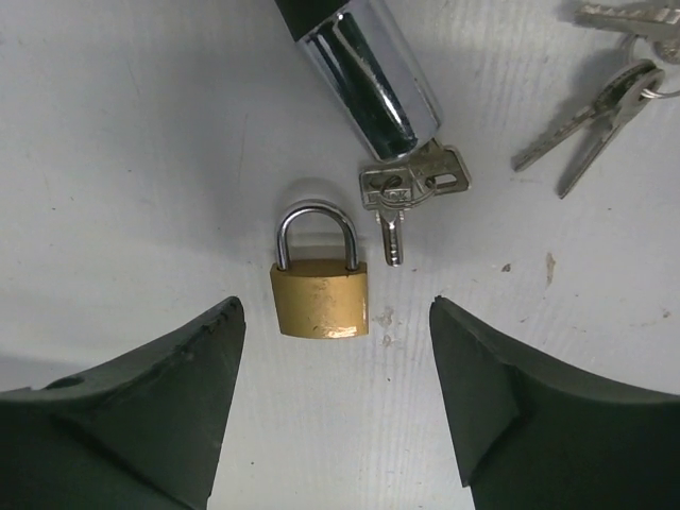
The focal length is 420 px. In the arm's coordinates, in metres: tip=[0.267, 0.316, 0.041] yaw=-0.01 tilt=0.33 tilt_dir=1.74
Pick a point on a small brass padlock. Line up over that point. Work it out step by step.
Small brass padlock: pixel (320, 294)
Going straight down, the gripper lands at: (338, 294)
Error right in the image ~ -0.007 m
Error up in the image ~ 0.000 m
Image right, in the arm's axes = (cos(yaw), sin(yaw)) = (cos(-0.01), sin(-0.01)) = (1.000, -0.010)
Image up, in the arm's axes = (-sin(yaw), cos(yaw)) = (0.010, 1.000)
Move = error right * image right + error up * image up = -0.007 * (1.000, -0.010) + 0.000 * (0.010, 1.000) = (-0.007, 0.000) m
New position = tip + move = (0.267, 0.316) + (-0.007, 0.000) = (0.260, 0.316) m
Length of the move = sqrt((-0.007)**2 + 0.000**2) = 0.007 m
Lined up to begin with (within 0.02 m)? 0.007 < 0.02, so yes
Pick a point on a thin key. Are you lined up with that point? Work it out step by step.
Thin key: pixel (602, 106)
Going straight down, the gripper lands at: (338, 294)
Error right in the image ~ 0.076 m
Error up in the image ~ 0.069 m
Image right, in the arm's axes = (cos(yaw), sin(yaw)) = (cos(-0.01), sin(-0.01)) = (1.000, -0.010)
Image up, in the arm's axes = (-sin(yaw), cos(yaw)) = (0.010, 1.000)
Move = error right * image right + error up * image up = 0.076 * (1.000, -0.010) + 0.069 * (0.010, 1.000) = (0.077, 0.068) m
New position = tip + move = (0.267, 0.316) + (0.077, 0.068) = (0.344, 0.384) m
Length of the move = sqrt(0.077**2 + 0.068**2) = 0.103 m
Lined up (within 0.02 m)? 0.103 >= 0.02, so no
